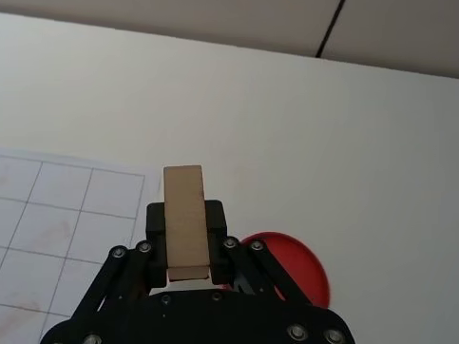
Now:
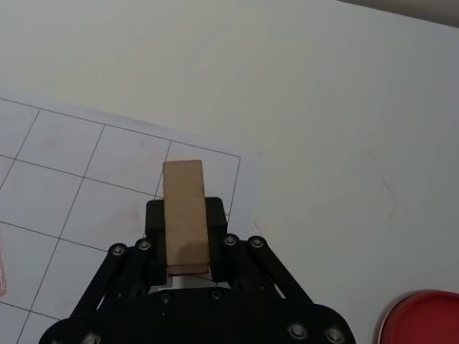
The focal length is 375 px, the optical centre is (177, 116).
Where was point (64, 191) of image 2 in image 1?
[11, 213]
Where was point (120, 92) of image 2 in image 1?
[53, 138]
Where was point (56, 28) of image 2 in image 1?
[5, 94]
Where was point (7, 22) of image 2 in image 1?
out of view
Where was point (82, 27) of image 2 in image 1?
[25, 93]
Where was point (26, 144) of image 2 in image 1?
out of view
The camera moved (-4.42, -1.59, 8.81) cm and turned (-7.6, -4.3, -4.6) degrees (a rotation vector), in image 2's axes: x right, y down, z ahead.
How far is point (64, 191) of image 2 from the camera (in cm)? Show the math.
Match in image 1: (11, 213)
Lens distortion: small
Corrected for the turn = (11, 213) rotated by (7.6, 4.3, 4.6) degrees = (42, 148)
Disparity in y = 148 - 191 = -43 px
Pixels from centre = 148 - 116 = 32 px
Depth = (focal length * move down - pixels from centre * move ahead) / disparity = (375 * (-1.59) - 32 * 8.81) / (-43) = (-596.25 - 281.92) / (-43) = -878.17 / (-43) = 20.4 cm
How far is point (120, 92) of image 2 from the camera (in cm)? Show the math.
Match in image 1: (53, 138)
Lens distortion: small
Corrected for the turn = (53, 138) rotated by (7.6, 4.3, 4.6) degrees = (84, 80)
Disparity in x = 84 - 120 = -36 px
Pixels from centre = 84 - 177 = -93 px
Depth = (focal length * move right - pixels from centre * move ahead) / disparity = (375 * (-4.42) - (-93) * 8.81) / (-36) = (-1657.5 - (-819.33)) / (-36) = -838.17 / (-36) = 23.3 cm
